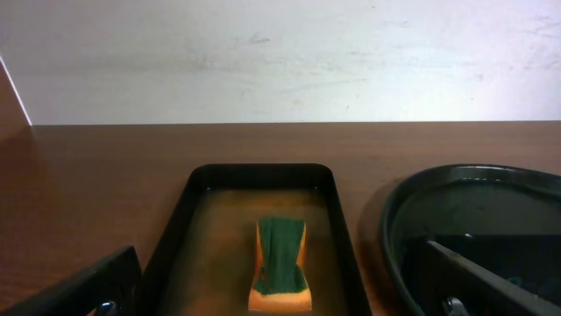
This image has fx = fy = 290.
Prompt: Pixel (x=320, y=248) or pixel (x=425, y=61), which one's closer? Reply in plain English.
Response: Looking at pixel (x=425, y=61) and pixel (x=320, y=248), the camera sits closer to pixel (x=320, y=248).

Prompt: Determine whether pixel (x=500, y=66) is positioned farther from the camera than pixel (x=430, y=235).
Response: Yes.

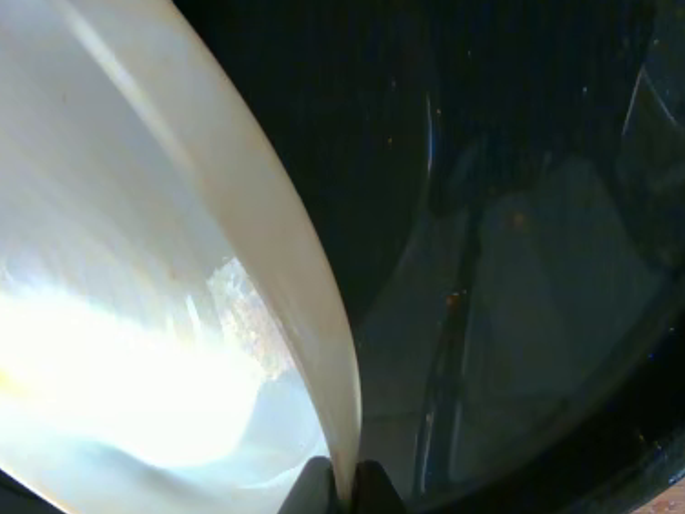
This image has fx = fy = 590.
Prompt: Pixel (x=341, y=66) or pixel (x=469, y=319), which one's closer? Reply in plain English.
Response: Looking at pixel (x=469, y=319) and pixel (x=341, y=66), the camera sits closer to pixel (x=341, y=66).

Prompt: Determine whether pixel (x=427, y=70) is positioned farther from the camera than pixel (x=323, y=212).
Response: No.

